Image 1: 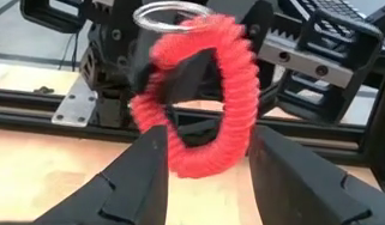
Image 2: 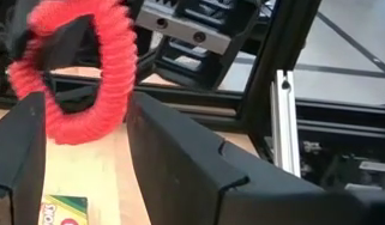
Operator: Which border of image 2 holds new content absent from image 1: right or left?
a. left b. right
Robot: b
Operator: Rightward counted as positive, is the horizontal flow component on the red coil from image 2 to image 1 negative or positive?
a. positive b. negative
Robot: a
